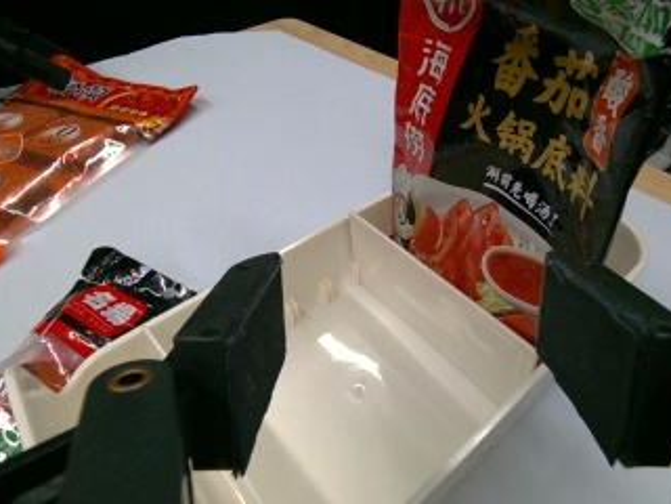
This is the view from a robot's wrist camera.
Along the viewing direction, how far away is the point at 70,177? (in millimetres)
388
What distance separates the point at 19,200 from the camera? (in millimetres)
359
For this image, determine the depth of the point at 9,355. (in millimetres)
278
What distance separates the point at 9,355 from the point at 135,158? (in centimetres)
20.1
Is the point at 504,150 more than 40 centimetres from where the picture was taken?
No.
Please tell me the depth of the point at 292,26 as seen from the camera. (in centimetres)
67.3
